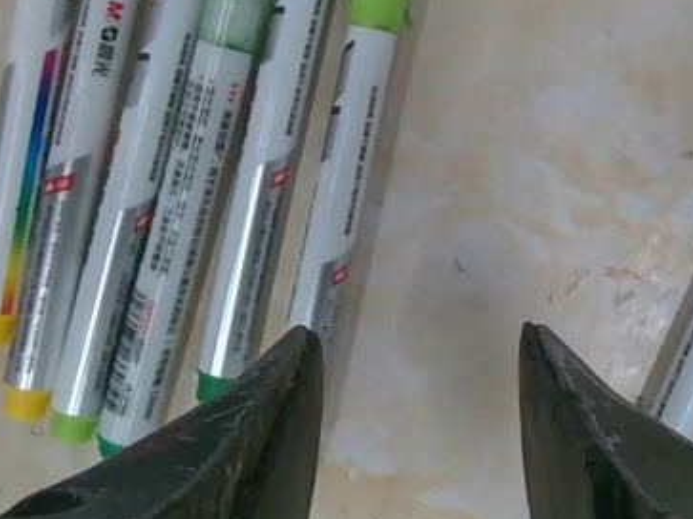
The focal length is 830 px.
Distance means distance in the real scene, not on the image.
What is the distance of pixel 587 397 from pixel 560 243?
2.88 inches

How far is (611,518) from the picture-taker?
0.071 metres

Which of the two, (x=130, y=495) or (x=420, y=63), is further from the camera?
(x=420, y=63)

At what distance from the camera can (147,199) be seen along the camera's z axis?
0.173m

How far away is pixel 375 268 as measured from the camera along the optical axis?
0.179 metres

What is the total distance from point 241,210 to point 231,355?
3.1 centimetres

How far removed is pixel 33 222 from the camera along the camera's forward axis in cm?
17.8

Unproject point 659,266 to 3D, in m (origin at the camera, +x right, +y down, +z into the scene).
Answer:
(0.068, 0.001, 0.171)

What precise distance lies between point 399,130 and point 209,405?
0.085 m

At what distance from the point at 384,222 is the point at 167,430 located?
0.289 ft

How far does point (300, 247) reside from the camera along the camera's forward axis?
174 mm

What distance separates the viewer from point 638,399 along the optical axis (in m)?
0.178

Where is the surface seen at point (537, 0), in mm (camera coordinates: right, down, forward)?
(39, -53, 165)

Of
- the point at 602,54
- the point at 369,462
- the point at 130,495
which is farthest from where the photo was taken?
the point at 369,462

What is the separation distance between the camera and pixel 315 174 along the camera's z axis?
0.178m

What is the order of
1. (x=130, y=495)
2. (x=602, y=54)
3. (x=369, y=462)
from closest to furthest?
1. (x=130, y=495)
2. (x=602, y=54)
3. (x=369, y=462)

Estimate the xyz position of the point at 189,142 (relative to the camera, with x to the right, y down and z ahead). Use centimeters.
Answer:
(-3.0, -2.3, 16.6)

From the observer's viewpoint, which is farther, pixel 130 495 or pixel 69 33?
pixel 69 33

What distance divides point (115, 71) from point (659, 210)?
116mm

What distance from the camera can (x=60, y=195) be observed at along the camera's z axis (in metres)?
0.174

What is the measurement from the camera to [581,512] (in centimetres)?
8.3

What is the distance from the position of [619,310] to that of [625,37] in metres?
0.058

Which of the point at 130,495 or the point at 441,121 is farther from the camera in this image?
the point at 441,121
